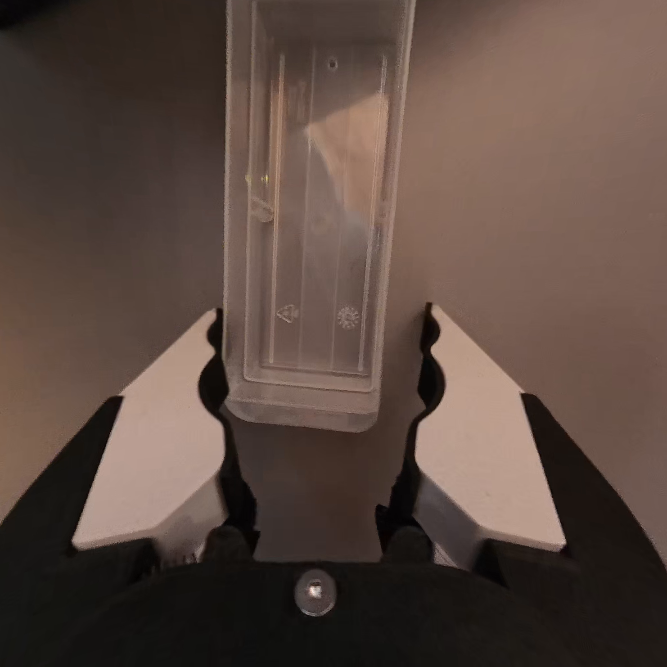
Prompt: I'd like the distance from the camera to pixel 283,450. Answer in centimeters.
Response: Approximately 17.0 cm.

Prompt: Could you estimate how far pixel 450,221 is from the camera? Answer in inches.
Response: Approximately 5.9 in.

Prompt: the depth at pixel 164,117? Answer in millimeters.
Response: Approximately 154 mm.

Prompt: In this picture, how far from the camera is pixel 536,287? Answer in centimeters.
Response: Approximately 14.9 cm.

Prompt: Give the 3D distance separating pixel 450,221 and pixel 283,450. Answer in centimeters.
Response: Approximately 12.5 cm.

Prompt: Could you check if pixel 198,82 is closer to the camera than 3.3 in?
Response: No.

